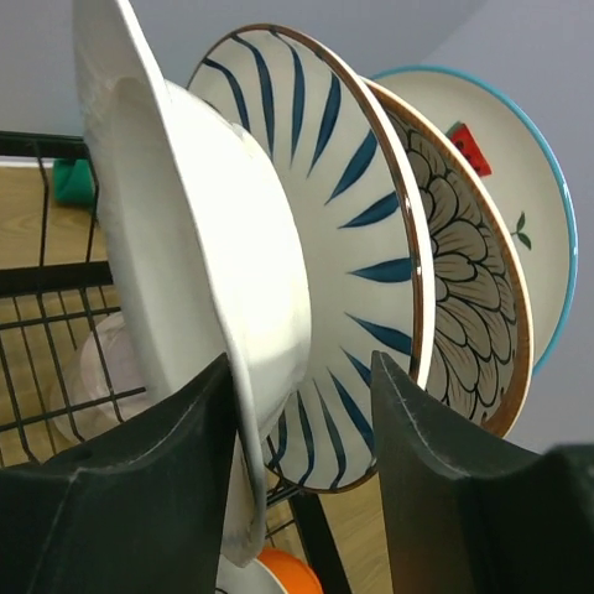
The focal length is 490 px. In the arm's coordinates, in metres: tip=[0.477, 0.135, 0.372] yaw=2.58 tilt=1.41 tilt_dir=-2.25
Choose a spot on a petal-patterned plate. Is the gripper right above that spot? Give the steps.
Petal-patterned plate: pixel (270, 79)
Going straight down, the gripper lands at: (296, 368)
Offset right in the image ≈ -0.021 m
Offset up in the image ≈ 0.111 m
Image right, in the arm's axes = (cos(yaw), sin(yaw)) = (cos(2.58), sin(2.58)) = (-0.846, 0.533)
Image up, in the arm's axes = (-sin(yaw), cos(yaw)) = (-0.533, -0.846)
Move = offset right × image right + offset up × image up = -0.021 × (-0.846, 0.533) + 0.111 × (-0.533, -0.846) = (-0.041, -0.105) m
Goal = tip + move = (0.477, 0.135) + (-0.041, -0.105) = (0.436, 0.030) m
Distance to move = √((-0.041)² + (-0.105)²) = 0.113 m
Lined up (within 0.02 m)? 0.113 ≥ 0.02, so no
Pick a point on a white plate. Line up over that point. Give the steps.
White plate: pixel (526, 186)
Going straight down, the gripper lands at: (296, 368)
Offset right in the image ≈ 0.108 m
Offset up in the image ≈ 0.106 m
Image right, in the arm's axes = (cos(yaw), sin(yaw)) = (cos(2.58), sin(2.58)) = (-0.846, 0.533)
Image up, in the arm's axes = (-sin(yaw), cos(yaw)) = (-0.533, -0.846)
Move = offset right × image right + offset up × image up = 0.108 × (-0.846, 0.533) + 0.106 × (-0.533, -0.846) = (-0.148, -0.032) m
Goal = tip + move = (0.477, 0.135) + (-0.148, -0.032) = (0.329, 0.103) m
Distance to move = √((-0.148)² + (-0.032)²) = 0.151 m
Lined up to begin with (within 0.02 m)? 0.151 ≥ 0.02, so no
